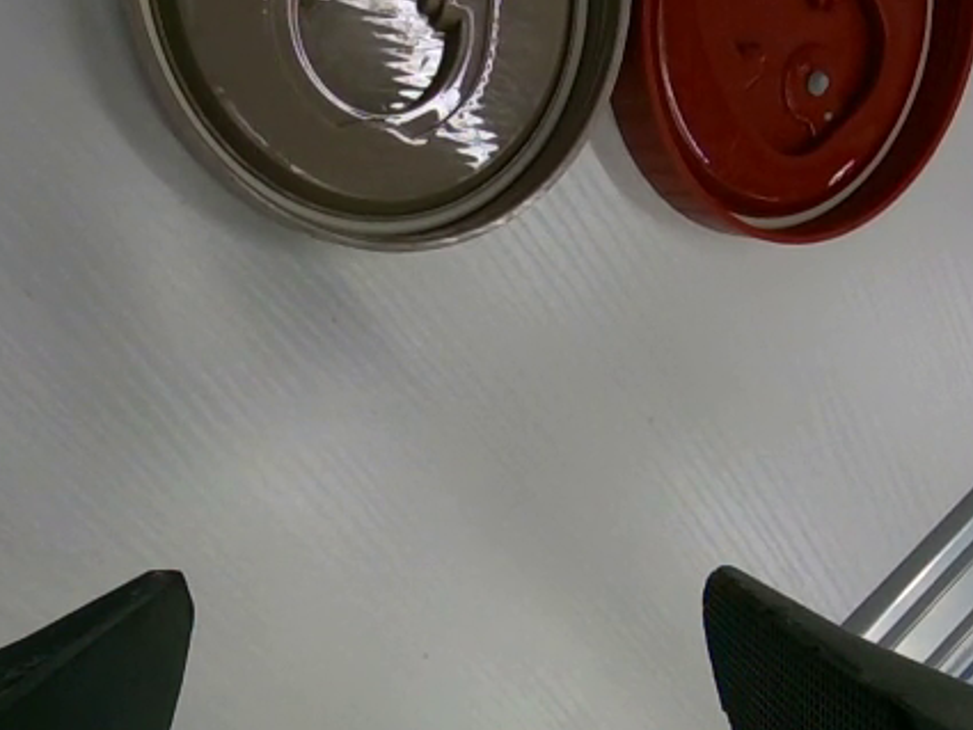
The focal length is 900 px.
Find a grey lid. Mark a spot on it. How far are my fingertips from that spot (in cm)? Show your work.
Where the fingertips would meet: at (438, 592), depth ≈ 14.9 cm
Grey lid: at (378, 65), depth ≈ 20.6 cm
Forward = object depth − fingertip depth = 20.6 − 14.9 = 5.7 cm
Right of the fingertips ≈ -1.3 cm
Down from the fingertips ≈ -11.5 cm
Distance = √(forward² + right² + down²) = √(5.7² + (-1.3)² + (-11.5)²) = 12.9 cm
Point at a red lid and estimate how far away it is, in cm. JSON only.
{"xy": [800, 53], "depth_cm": 25.0}
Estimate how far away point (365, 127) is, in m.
0.207
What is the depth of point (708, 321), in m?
0.271
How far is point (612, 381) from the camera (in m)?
0.264
